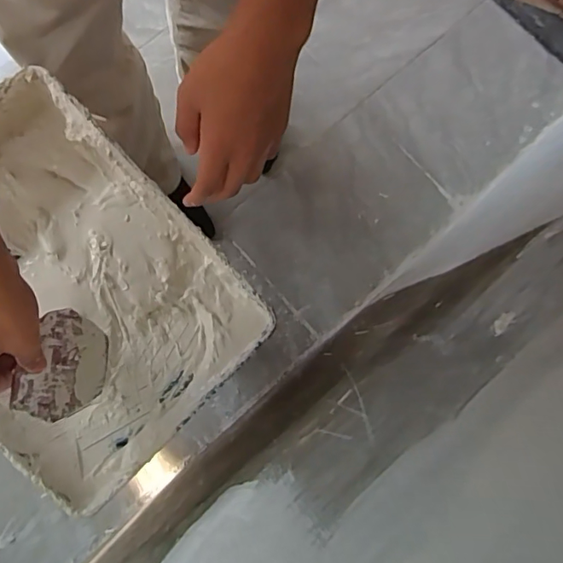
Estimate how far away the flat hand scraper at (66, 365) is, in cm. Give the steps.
Edge pixels: (89, 319), (38, 419)
True size ~ 10.3 cm
Size in pixels = sqrt((89 - 38)**2 + (419 - 319)**2) = 112 px
Focal length ~ 510 px
Depth = focal length * true size / size in pixels = 510 * 10.3 / 112 = 46.9 cm
